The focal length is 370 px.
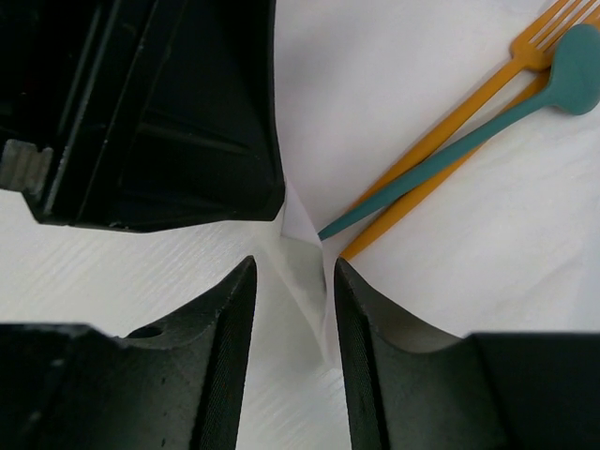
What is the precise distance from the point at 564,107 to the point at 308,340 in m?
0.173

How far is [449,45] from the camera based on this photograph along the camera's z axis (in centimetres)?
19.0

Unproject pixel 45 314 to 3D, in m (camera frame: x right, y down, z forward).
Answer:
(-0.131, 0.046, 0.186)

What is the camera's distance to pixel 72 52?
0.060m

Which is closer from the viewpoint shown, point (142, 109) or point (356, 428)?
point (142, 109)

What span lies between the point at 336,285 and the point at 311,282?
28 millimetres

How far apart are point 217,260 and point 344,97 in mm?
105

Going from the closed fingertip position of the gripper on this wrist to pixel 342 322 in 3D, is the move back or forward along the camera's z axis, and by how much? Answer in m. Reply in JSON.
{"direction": "back", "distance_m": 0.023}

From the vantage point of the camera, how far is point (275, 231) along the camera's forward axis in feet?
0.610

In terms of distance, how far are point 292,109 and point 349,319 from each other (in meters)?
0.120

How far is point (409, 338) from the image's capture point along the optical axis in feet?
0.244

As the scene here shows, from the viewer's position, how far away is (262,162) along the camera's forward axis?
0.121 m

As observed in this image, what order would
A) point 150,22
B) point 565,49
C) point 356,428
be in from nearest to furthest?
point 150,22
point 356,428
point 565,49

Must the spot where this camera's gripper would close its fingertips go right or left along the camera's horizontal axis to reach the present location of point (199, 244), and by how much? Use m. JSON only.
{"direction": "left", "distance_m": 0.049}

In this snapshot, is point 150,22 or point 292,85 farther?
point 292,85

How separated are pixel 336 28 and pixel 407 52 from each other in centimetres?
3.9

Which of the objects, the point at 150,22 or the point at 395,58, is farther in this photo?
the point at 395,58

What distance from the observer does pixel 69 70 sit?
61mm

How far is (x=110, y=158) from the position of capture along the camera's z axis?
7.0cm

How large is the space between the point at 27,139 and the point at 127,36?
0.083 ft

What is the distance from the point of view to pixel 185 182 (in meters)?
0.100

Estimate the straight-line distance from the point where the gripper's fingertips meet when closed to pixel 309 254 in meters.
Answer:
0.036

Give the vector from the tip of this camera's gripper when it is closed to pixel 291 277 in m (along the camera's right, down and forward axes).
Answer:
(-0.002, 0.008, 0.034)

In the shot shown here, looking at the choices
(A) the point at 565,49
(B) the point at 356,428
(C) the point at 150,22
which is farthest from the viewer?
(A) the point at 565,49

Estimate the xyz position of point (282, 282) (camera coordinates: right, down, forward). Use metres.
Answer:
(-0.009, 0.029, 0.184)

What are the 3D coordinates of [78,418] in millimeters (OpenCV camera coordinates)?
(-23, 20, 37)

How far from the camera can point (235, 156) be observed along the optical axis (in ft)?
0.361
